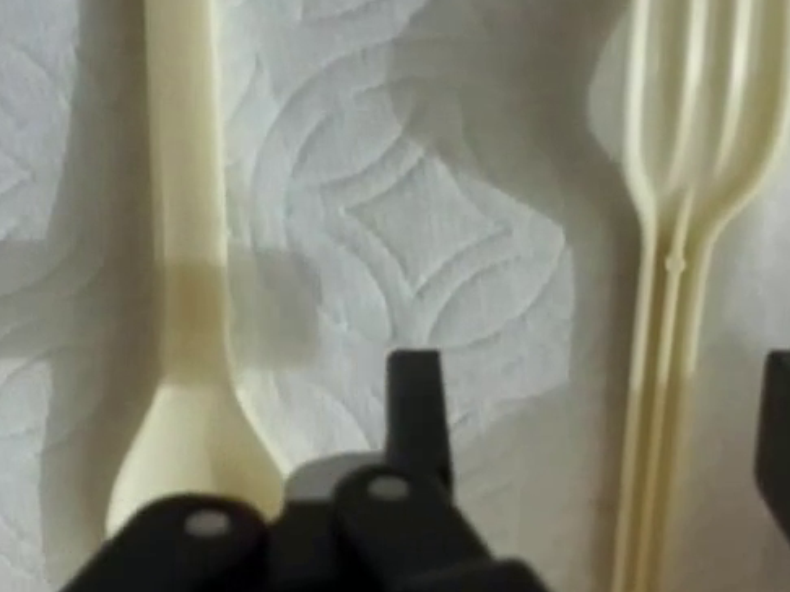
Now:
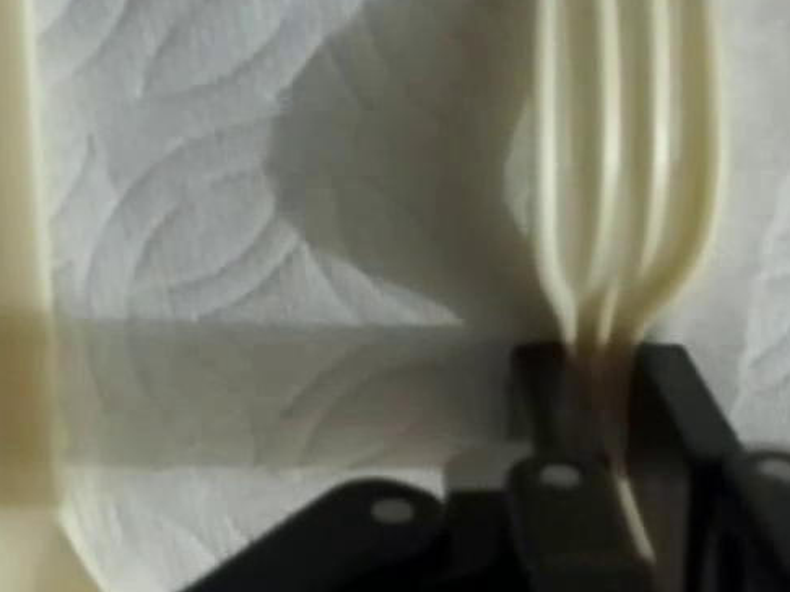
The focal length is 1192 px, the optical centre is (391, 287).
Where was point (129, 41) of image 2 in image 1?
out of view
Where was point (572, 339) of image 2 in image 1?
[653, 237]
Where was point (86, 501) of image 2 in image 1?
[250, 366]
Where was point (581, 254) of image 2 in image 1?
[661, 161]
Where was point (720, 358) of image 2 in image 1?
out of view
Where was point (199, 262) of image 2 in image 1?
[346, 162]
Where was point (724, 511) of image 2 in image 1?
on the gripper
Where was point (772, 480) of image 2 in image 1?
on the gripper
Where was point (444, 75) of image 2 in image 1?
out of view
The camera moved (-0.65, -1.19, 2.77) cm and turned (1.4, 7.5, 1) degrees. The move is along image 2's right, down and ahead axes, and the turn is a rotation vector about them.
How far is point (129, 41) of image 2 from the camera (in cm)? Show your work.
In image 1: out of view, so can't triangulate
Depth ≈ 15.2 cm
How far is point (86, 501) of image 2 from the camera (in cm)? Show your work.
In image 1: (250, 366)
Lens distortion: small
Without the rotation = (250, 366) rotated by (-1.4, -7.5, -1) degrees = (90, 402)
Disparity in y = 402 − 501 = -99 px
Pixels from centre = 402 − 287 = 115 px
Depth = (focal length × move down − pixels from centre × move ahead) / disparity = (1192 × (-1.19) − 115 × 2.77) / (-99) = (-1418.48 − 318.55) / (-99) = -1737.03 / (-99) = 17.5 cm
